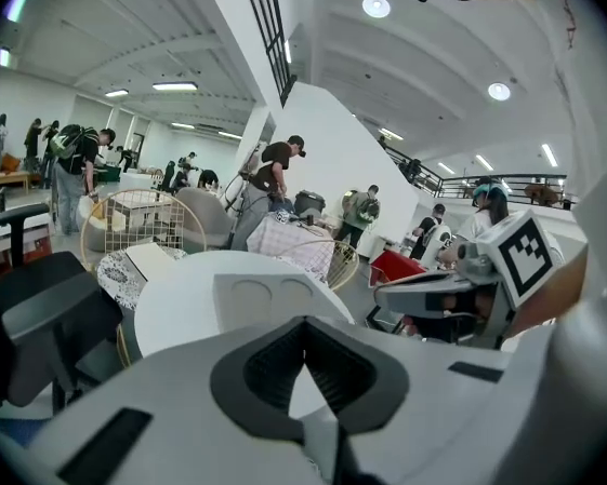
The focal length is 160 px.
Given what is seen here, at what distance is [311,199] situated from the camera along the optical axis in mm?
2934

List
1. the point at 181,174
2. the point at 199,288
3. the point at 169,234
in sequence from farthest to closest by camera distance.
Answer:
the point at 181,174 → the point at 169,234 → the point at 199,288

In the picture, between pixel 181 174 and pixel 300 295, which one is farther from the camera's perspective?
pixel 181 174

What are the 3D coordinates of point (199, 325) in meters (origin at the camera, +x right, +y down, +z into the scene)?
(-0.180, 0.146, 0.240)

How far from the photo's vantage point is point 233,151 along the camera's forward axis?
4.60m

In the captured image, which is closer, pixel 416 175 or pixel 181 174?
pixel 181 174

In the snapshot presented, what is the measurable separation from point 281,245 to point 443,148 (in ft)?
28.77

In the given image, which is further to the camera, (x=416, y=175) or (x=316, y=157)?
(x=416, y=175)

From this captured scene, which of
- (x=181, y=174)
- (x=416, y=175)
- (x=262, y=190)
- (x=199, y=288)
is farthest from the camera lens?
(x=416, y=175)

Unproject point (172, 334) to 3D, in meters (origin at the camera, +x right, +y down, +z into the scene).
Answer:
(-0.206, 0.147, 0.198)

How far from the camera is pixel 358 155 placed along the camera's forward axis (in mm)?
3386

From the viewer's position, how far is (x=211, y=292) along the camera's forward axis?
32.7 cm

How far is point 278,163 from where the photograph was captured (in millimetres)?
1325

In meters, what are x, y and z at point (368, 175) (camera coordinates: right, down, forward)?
(1.515, -1.564, 3.496)

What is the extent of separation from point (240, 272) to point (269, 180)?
110.5cm

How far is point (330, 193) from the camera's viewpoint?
11.739ft

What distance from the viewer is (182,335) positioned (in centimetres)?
20.6

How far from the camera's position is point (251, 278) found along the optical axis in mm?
347

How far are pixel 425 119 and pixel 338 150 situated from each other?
193.21 inches

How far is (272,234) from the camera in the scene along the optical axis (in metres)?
1.31

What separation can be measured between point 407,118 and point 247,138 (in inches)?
258.27

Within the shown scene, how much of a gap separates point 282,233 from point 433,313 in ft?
4.01

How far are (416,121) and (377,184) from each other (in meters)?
4.67
